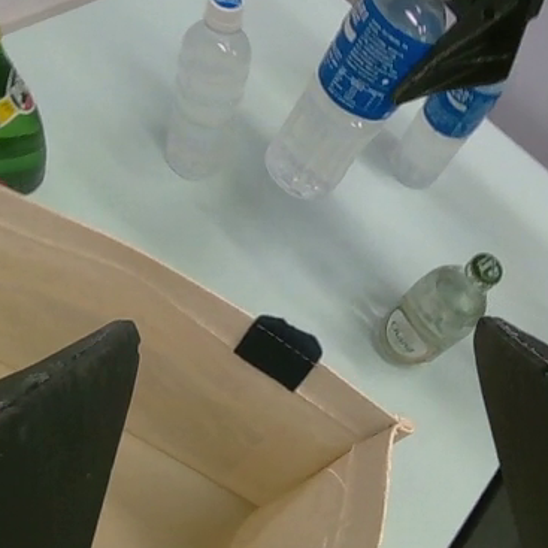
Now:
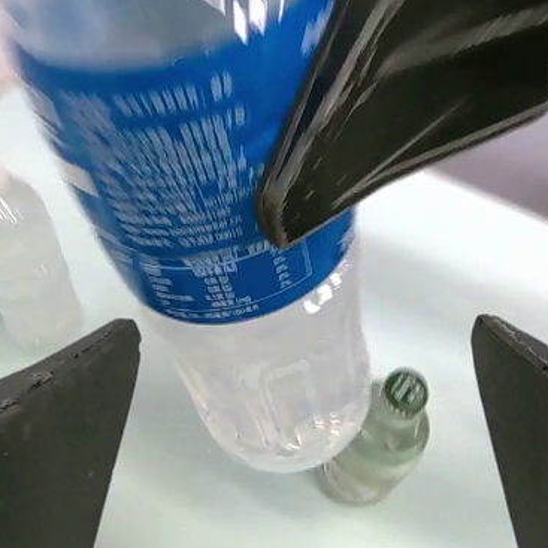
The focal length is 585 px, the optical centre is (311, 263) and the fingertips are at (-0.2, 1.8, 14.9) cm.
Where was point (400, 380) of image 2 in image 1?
[485, 259]
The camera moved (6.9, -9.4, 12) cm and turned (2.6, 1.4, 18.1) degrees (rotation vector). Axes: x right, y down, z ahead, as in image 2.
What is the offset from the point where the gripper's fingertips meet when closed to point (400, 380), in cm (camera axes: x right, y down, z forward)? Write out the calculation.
In image 1: (485, 259)
Lens distortion: small
Corrected for the turn = (485, 259) rotated by (-2.6, -1.4, -18.1) degrees = (464, 234)
Shift in y = 234 - 380 = -146 px
Pixels from centre = 234 - 263 = -29 px
Depth = (focal length × move down - pixels from centre × move ahead) / shift = (585 × (-9.4) - (-29) × 12) / (-146) = (-5499 - (-348)) / (-146) = -5151 / (-146) = 35.3 cm
Right of the camera = (x - centre x) × depth / focal length = (400 - 311) × 35.3 / 585 = 5.4 cm
Down from the camera = (y - centre y) × depth / focal length = (380 - 263) × 35.3 / 585 = 7.1 cm
From the fingertips = (right, down, depth) - fingertips = (5.4, 7.1, 35.3) - (-0.2, 1.8, 14.9) = (5.6, 5.3, 20.4) cm
Is that point where the fingertips would close? no
